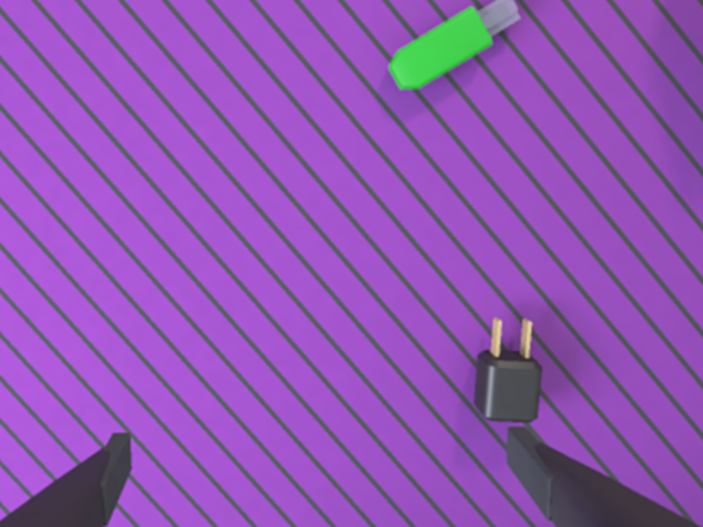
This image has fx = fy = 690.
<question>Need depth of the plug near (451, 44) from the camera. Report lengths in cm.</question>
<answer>28.7 centimetres</answer>
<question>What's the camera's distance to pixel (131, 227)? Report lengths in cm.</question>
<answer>29.9 centimetres</answer>
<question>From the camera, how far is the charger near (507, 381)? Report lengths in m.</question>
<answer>0.305 metres</answer>
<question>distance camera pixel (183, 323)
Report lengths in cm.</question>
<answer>30.9 centimetres</answer>
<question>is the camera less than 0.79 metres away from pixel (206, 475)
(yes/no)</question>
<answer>yes</answer>
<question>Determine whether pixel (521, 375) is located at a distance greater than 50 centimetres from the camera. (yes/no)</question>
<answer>no</answer>
